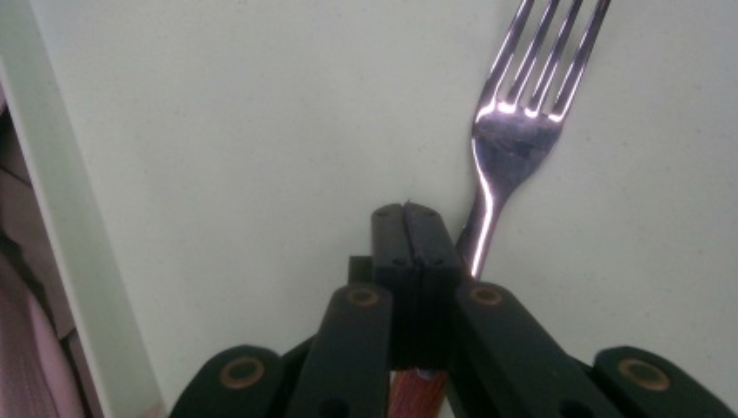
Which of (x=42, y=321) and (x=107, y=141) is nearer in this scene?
(x=107, y=141)

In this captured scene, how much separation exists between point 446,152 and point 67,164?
12.6 centimetres

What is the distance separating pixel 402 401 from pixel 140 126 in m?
0.12

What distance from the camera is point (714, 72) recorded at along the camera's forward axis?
0.10 metres

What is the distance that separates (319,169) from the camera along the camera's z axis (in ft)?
0.38

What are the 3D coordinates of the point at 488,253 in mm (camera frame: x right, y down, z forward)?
(34, 13, 106)

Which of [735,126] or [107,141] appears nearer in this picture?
[735,126]

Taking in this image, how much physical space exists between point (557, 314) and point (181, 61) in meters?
0.14

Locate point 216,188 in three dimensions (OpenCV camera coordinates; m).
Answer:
(-0.049, -0.006, 0.122)

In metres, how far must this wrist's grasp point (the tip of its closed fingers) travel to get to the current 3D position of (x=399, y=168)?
0.02

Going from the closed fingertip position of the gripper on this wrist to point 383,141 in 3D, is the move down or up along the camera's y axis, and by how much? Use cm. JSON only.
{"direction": "up", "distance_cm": 2.6}

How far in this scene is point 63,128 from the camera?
0.13 metres

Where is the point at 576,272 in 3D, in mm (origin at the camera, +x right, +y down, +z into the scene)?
(57, 17, 102)

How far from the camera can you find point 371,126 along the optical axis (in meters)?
0.11

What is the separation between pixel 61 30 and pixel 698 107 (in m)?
0.21

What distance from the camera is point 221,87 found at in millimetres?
124

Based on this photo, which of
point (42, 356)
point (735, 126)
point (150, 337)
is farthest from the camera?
point (42, 356)

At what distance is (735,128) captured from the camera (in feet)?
0.32

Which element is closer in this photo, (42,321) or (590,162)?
(590,162)

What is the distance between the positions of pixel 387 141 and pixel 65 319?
0.18 m

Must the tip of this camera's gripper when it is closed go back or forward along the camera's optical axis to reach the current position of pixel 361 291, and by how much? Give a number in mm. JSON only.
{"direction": "back", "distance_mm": 40}

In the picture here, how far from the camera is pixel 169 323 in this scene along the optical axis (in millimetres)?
122

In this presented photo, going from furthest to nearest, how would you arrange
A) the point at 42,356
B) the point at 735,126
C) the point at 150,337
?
the point at 42,356 → the point at 150,337 → the point at 735,126

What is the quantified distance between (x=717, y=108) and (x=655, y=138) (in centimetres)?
1.7

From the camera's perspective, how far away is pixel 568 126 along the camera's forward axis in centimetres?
10.4

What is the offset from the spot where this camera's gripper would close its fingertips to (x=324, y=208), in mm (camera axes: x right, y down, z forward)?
(-22, -7, 3)

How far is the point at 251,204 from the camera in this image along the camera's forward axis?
0.392 ft
